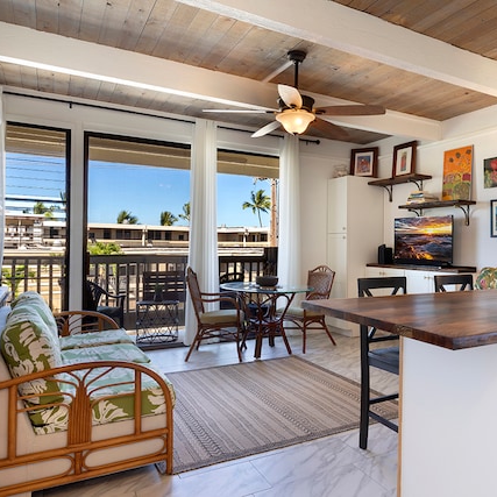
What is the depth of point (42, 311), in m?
2.781
